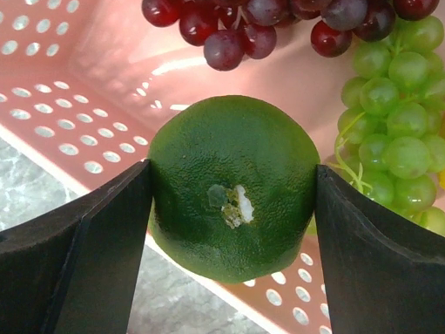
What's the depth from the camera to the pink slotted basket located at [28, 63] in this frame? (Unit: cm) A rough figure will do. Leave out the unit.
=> 21
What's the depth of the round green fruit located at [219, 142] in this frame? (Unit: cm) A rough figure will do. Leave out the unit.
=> 13
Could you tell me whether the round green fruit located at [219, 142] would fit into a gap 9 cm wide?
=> yes
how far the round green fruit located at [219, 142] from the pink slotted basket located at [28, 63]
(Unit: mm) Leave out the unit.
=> 141
